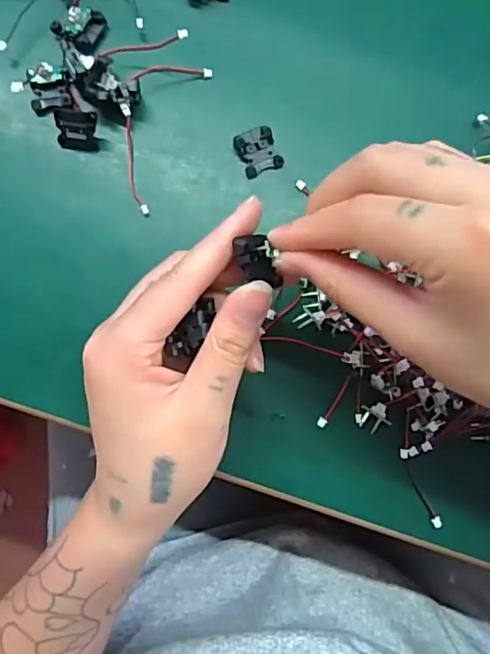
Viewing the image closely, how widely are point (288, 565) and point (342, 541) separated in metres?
0.045

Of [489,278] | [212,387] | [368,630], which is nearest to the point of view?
[489,278]

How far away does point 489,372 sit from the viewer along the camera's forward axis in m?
0.182

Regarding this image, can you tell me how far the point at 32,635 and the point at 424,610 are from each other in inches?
10.25

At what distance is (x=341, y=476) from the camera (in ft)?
0.938

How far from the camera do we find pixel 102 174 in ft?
0.954

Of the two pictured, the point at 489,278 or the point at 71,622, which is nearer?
the point at 489,278

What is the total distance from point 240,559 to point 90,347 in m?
0.249

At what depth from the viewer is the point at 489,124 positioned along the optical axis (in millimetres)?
299

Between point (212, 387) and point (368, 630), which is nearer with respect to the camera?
point (212, 387)

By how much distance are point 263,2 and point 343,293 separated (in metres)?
0.197

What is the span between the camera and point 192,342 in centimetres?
22.9

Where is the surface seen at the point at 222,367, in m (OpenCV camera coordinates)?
(-0.009, 0.016, 0.219)

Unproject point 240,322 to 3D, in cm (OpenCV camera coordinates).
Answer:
(-0.2, -0.2, 21.9)

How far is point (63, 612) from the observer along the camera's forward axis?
0.260 metres

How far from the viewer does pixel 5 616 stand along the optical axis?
0.281 metres

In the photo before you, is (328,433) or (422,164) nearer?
(422,164)

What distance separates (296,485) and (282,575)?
14.1 cm

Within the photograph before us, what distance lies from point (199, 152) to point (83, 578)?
0.708 feet

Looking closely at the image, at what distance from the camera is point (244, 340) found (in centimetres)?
22.1

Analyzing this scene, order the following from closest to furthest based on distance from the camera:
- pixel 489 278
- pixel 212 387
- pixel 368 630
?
pixel 489 278 < pixel 212 387 < pixel 368 630

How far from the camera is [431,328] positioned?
0.609ft

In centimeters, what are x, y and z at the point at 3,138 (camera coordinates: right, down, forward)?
(-12.8, -10.0, 28.8)
